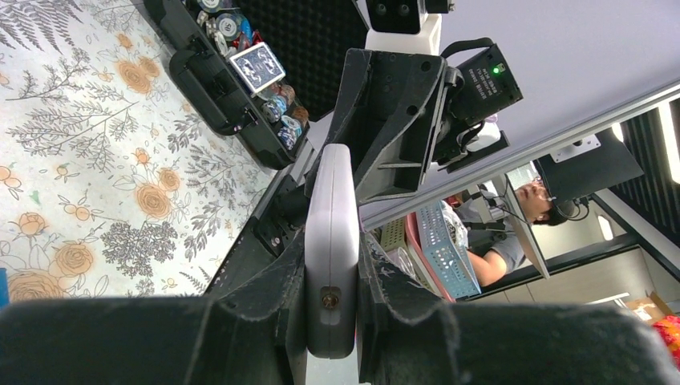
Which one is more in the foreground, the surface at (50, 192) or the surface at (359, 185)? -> The surface at (359, 185), by the look of it.
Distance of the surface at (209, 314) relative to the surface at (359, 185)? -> Somewhere around 7.0 in.
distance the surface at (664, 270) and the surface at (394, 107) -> They're about 191.5 in apart.
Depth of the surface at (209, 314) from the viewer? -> 1.3 in.
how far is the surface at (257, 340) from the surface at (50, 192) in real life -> Estimated: 13.1 in.
